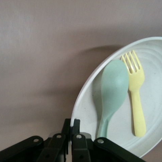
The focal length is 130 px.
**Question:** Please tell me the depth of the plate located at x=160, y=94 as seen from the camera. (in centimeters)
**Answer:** 19.8 cm, roughly.

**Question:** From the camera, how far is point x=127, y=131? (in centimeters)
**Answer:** Approximately 20.6 cm.

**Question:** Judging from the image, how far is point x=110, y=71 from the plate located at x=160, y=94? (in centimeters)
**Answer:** My estimate is 10.6 cm.

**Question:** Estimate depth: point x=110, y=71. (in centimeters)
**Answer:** Its depth is about 14.8 cm.

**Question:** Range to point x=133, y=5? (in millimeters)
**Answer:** It's 187 mm away.

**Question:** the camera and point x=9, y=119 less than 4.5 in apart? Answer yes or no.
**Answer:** no

